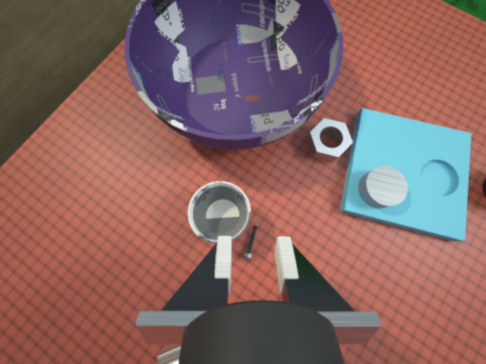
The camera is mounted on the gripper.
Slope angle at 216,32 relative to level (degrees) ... 42
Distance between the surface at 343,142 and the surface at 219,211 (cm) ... 12.2
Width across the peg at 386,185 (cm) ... 3.2
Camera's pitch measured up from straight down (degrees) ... 14
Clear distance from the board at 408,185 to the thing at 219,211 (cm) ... 8.1
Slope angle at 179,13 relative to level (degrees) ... 70
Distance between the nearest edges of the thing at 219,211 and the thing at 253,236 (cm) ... 1.1
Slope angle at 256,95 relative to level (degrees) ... 0
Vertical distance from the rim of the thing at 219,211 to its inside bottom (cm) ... 3.0
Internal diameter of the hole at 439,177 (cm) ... 3.2
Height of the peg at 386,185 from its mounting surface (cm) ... 1.5
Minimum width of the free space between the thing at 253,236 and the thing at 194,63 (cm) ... 6.4
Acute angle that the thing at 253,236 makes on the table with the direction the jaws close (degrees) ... 75
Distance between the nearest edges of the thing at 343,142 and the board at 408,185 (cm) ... 0.5
